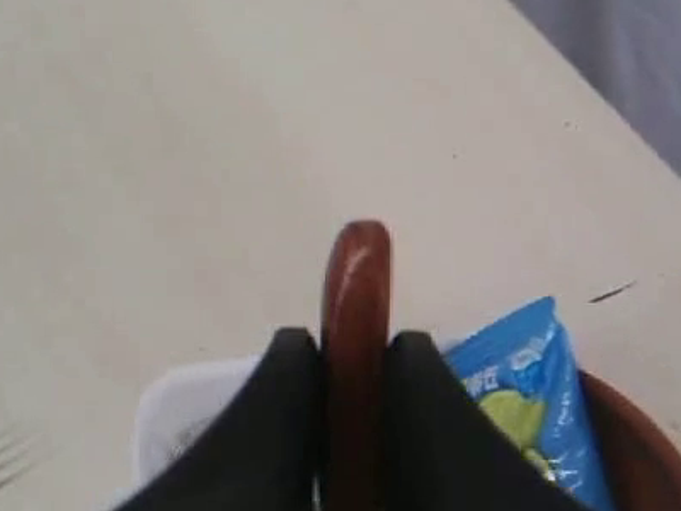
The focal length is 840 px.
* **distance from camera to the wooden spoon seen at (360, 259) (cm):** 11.1
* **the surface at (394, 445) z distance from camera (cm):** 10.6
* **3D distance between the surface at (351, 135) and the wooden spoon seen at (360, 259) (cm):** 30.2
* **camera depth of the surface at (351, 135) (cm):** 40.7
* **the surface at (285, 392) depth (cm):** 9.7
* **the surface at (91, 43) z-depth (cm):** 41.8
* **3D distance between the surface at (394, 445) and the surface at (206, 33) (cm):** 35.5
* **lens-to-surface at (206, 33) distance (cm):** 42.4
